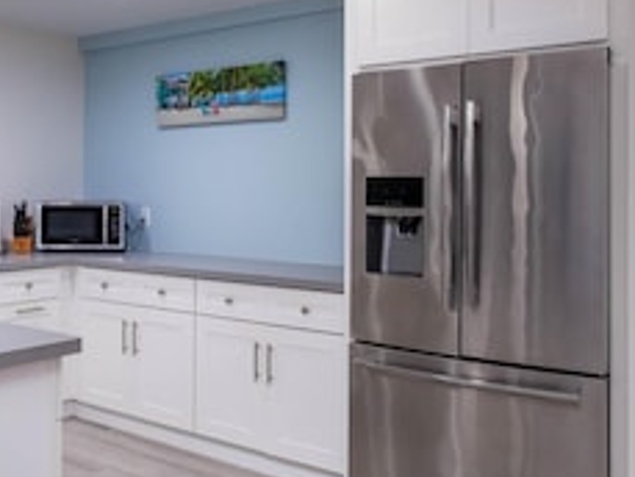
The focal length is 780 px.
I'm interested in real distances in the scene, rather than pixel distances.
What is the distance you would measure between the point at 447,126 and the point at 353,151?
417 mm

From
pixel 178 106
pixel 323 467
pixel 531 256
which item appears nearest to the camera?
pixel 531 256

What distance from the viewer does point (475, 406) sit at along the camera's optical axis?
2.94 m

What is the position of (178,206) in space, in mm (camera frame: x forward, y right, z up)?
(4751, -882, 202)

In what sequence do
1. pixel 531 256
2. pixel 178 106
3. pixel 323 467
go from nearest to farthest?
pixel 531 256, pixel 323 467, pixel 178 106

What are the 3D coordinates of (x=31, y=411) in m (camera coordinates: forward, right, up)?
(1.90, -0.73, -0.44)

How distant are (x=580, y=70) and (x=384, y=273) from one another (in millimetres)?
1008

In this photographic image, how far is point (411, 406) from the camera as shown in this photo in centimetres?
308

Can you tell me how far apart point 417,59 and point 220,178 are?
1805mm

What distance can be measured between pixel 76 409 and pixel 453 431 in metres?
2.35

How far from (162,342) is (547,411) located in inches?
76.1

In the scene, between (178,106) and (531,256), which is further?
(178,106)

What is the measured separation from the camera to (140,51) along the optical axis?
16.0 ft

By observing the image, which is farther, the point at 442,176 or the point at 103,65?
the point at 103,65

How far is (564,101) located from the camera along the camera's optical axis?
2.75 meters

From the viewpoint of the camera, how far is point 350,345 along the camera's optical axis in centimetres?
325

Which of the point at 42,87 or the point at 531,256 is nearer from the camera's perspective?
the point at 531,256

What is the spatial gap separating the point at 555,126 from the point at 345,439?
154cm

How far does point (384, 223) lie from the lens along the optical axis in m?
3.14

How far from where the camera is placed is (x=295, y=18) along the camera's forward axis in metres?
4.26

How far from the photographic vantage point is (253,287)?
3.63 meters

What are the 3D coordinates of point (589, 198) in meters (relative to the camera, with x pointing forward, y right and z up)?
(2.73, 0.86, 0.14)

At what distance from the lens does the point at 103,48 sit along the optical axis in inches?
197
